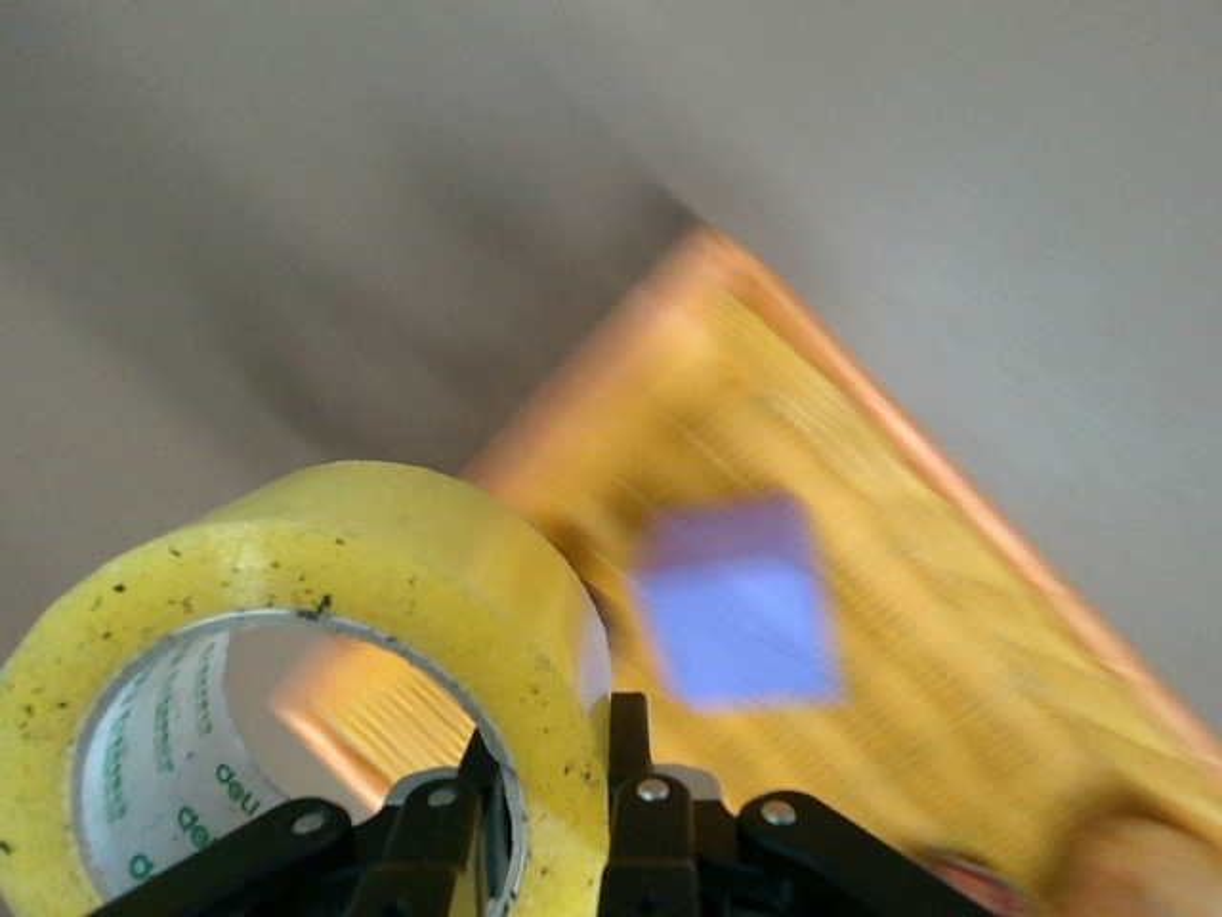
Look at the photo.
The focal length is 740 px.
- Range to the purple block?
- ~27.2 cm.
- How broad is the purple block?
- ~6.5 cm.
- How far from the camera would you say the tape is?
- ~13.3 cm.
